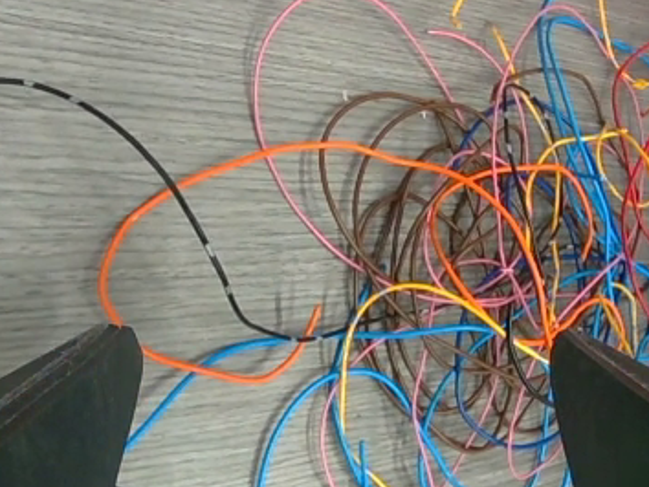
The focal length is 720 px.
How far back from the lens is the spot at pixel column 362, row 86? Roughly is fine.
Somewhere near 10 in.
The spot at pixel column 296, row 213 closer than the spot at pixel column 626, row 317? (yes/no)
Yes
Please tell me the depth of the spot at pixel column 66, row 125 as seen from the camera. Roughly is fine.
Depth: 8 in.
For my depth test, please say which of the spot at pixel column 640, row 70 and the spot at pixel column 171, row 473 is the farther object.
the spot at pixel column 640, row 70
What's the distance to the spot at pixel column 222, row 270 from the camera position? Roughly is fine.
That's 9 in.
